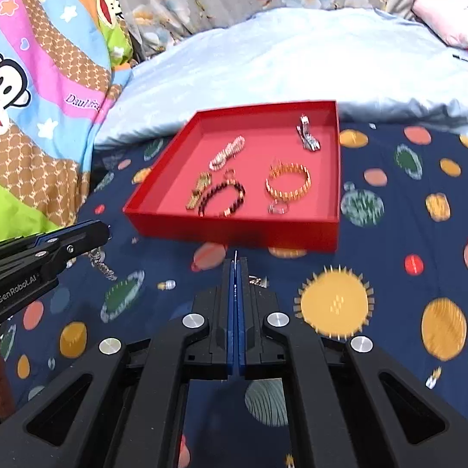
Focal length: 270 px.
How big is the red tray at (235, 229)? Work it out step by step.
Actual size ≈ 24.9 cm
Edge pixels: (154, 165), (340, 177)
Apparent size = sqrt((340 - 154)^2 + (177 - 165)^2) = 186 px
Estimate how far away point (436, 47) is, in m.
0.544
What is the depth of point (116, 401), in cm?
5.1
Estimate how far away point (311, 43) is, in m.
0.670
